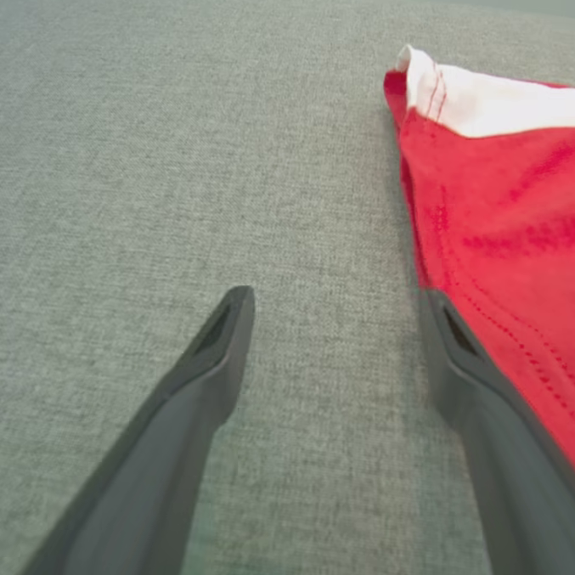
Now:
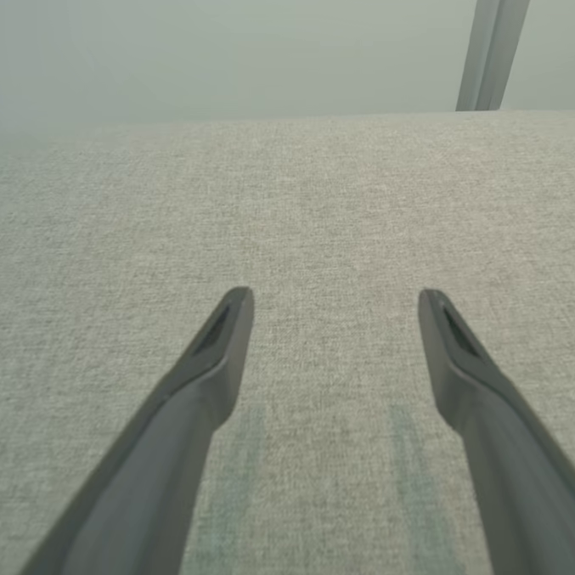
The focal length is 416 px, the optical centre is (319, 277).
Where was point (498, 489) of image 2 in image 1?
on the gripper
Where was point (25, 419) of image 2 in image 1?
[222, 242]
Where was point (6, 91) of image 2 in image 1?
out of view
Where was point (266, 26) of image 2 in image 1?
out of view
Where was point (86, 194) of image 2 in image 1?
[243, 39]
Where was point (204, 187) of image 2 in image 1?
[371, 50]
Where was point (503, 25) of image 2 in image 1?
out of view
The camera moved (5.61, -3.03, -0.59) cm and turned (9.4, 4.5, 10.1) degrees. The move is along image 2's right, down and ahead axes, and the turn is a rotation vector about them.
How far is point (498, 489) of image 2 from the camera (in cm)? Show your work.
Same point in image 1: it moves with the camera, so can't triangulate
Depth by eye ~ 6.3 cm
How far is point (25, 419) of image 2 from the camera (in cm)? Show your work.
Same point in image 1: (222, 242)
Lens distortion: too large to triangulate
Depth by eye ~ 13.2 cm
